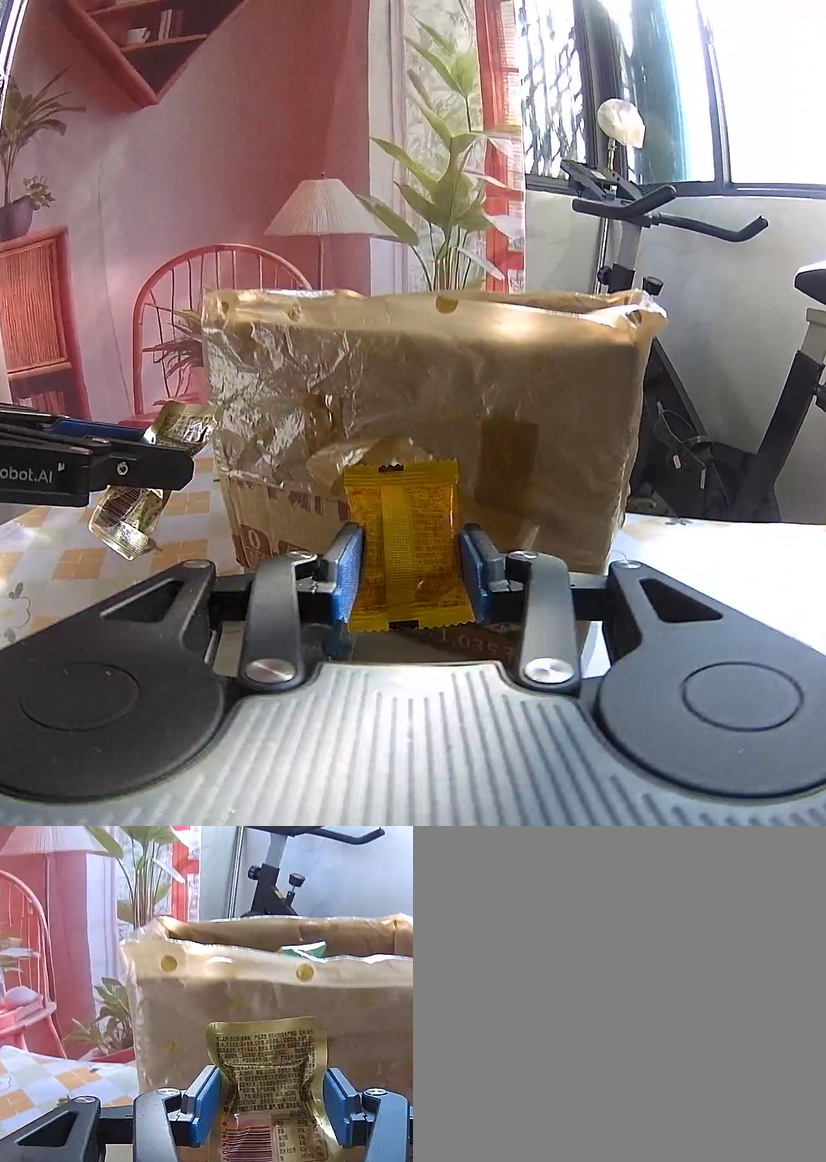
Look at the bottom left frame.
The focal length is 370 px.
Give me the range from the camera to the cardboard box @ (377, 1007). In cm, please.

23.4 cm

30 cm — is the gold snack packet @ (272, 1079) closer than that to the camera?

yes

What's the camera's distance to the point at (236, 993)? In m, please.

0.238 m

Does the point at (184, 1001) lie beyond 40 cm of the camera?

no

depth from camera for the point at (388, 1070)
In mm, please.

256 mm

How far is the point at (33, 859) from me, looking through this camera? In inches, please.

28.8 in

